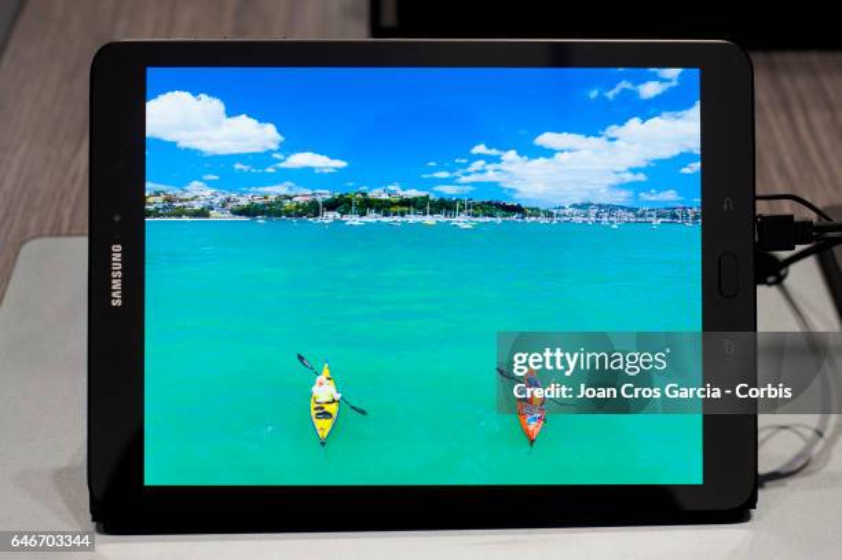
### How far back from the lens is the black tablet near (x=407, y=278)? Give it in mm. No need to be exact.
Approx. 343mm.

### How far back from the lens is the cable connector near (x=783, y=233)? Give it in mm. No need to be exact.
Approx. 367mm.

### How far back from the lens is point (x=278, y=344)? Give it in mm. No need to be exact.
Approx. 339mm.

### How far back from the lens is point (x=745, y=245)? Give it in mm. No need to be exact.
Approx. 341mm.

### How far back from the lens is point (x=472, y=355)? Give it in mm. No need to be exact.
Approx. 340mm.

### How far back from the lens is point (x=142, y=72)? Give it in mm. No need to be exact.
Approx. 340mm.

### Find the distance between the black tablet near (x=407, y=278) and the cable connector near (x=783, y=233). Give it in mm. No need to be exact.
Approx. 146mm.

